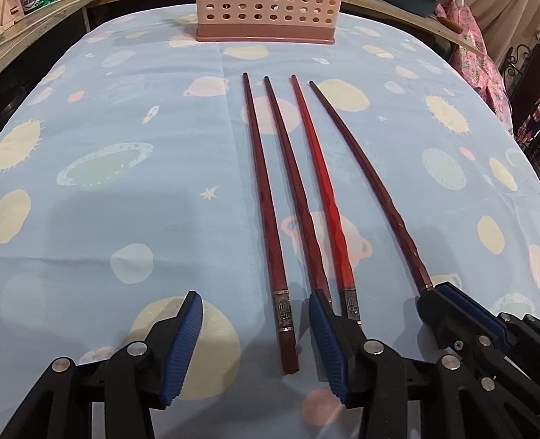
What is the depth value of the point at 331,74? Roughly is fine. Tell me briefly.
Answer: About 25 centimetres from the camera.
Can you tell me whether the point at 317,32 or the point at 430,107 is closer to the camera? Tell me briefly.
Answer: Going with the point at 430,107.
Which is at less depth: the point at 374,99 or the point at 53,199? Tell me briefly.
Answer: Closer: the point at 53,199
